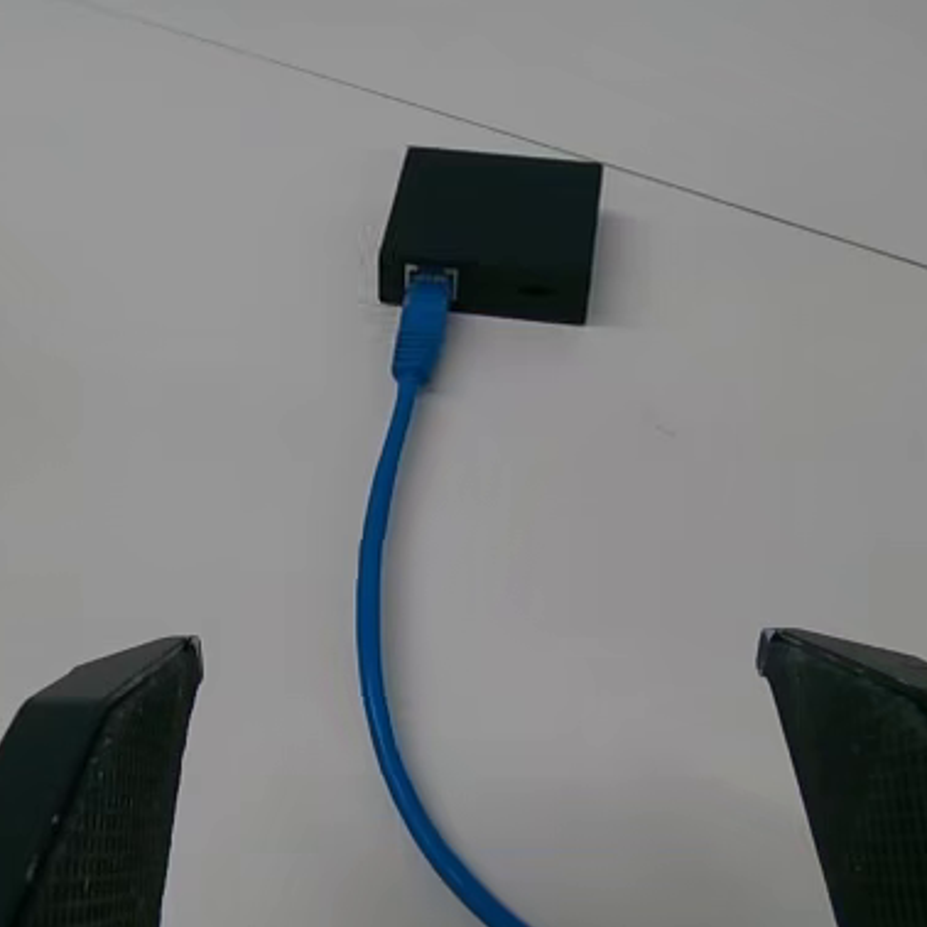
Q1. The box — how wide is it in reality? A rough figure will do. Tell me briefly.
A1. The box: about 6 cm.

